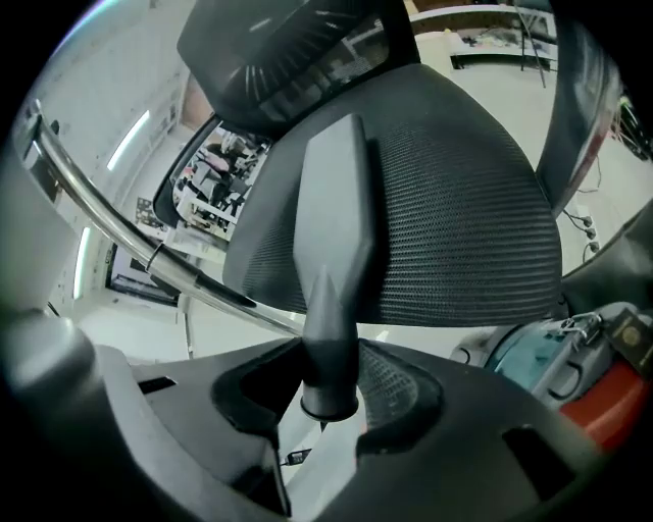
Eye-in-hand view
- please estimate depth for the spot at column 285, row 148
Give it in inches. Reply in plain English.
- About 12.3 inches from the camera.
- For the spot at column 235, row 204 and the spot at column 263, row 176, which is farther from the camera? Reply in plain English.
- The farther one is the spot at column 235, row 204.
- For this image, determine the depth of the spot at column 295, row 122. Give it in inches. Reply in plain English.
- 13.2 inches from the camera.
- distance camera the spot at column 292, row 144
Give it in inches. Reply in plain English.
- That's 11.5 inches.
